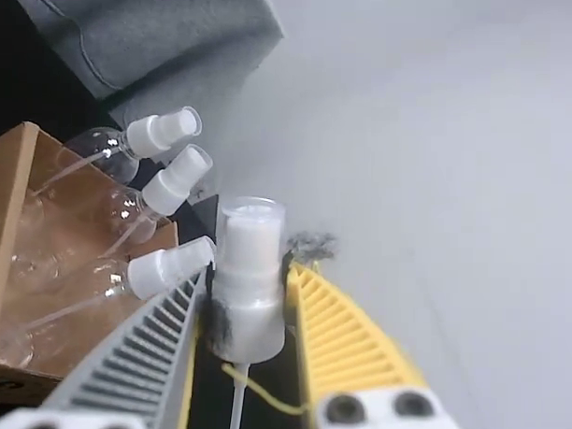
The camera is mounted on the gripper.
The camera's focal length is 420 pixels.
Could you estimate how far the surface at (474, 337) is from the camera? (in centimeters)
Looks like 65.5 cm.
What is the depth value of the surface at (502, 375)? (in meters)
The surface at (502, 375) sits about 0.618 m away.
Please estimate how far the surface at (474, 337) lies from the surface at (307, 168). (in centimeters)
~46.8 cm
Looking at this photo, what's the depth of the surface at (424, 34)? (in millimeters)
858 mm from the camera.
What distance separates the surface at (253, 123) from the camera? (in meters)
The depth is 1.050 m.
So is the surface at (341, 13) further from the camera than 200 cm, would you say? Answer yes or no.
No.
